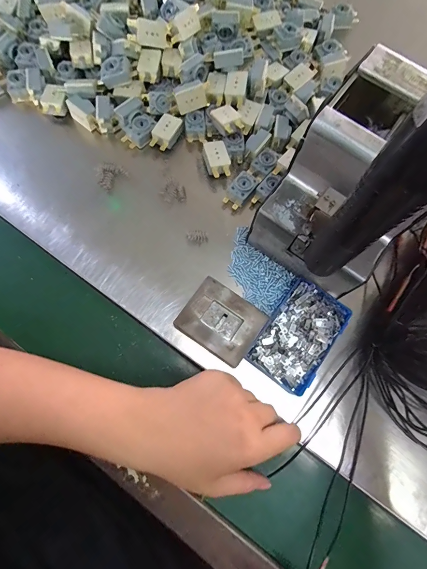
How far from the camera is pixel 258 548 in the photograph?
305 millimetres

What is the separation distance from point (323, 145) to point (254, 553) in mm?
387

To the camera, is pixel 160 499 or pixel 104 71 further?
pixel 104 71

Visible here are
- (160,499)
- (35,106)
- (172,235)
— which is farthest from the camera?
(35,106)

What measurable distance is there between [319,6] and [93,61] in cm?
35.6

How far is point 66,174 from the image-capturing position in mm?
392

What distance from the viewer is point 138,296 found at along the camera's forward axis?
35.4 centimetres

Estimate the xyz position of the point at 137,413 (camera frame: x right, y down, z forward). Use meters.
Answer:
(-0.060, 0.102, 0.247)

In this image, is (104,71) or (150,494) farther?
(104,71)

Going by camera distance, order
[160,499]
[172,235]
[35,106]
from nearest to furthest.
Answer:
[160,499]
[172,235]
[35,106]

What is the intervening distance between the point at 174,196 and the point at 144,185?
4.0 cm

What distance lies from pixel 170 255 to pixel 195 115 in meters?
0.195

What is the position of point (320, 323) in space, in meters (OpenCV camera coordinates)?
(0.117, 0.043, 0.340)

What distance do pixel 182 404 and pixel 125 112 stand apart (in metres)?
0.364

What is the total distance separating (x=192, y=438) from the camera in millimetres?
240

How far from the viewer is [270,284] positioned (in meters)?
0.359

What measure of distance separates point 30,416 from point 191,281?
7.73 inches

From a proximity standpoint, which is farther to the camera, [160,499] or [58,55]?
[58,55]

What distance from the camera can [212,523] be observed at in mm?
306

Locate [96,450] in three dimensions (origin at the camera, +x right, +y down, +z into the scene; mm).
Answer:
(-91, 128, 240)

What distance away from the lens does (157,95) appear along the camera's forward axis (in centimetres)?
40.3

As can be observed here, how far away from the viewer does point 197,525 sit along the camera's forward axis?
30.5cm

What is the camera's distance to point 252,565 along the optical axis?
0.296 m
